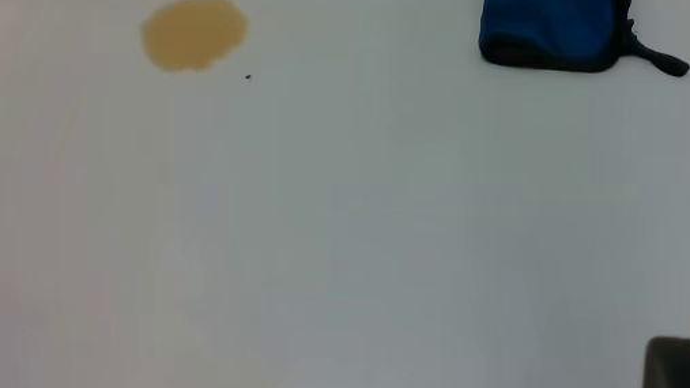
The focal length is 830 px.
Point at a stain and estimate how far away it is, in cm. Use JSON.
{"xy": [195, 34], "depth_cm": 61.9}
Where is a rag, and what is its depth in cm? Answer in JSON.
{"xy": [558, 4], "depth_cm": 61.4}
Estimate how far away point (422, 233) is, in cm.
53.4
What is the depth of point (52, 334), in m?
0.504
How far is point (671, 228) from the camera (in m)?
0.535
